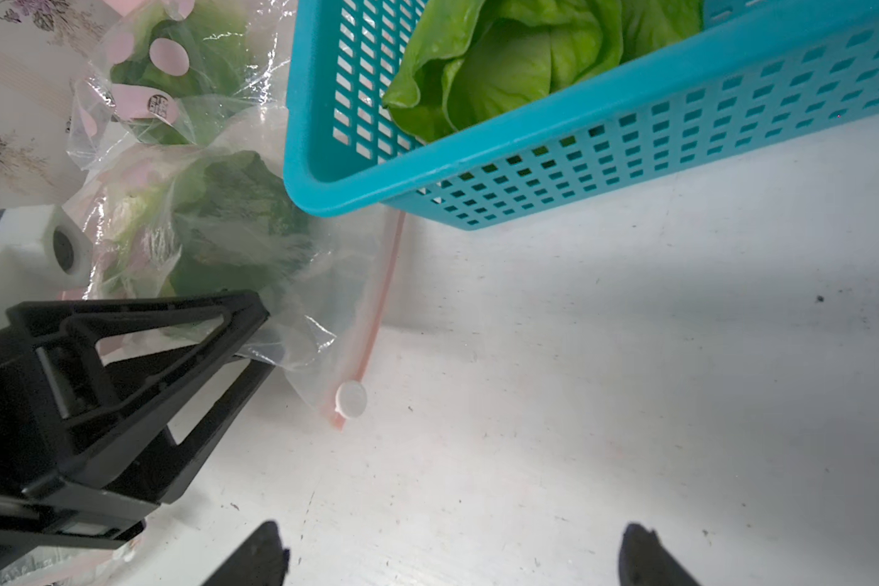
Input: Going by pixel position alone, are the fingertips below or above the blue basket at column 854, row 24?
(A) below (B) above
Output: A
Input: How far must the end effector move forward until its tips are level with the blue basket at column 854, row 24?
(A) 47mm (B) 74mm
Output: B
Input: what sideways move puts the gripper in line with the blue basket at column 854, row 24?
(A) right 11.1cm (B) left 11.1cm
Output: A
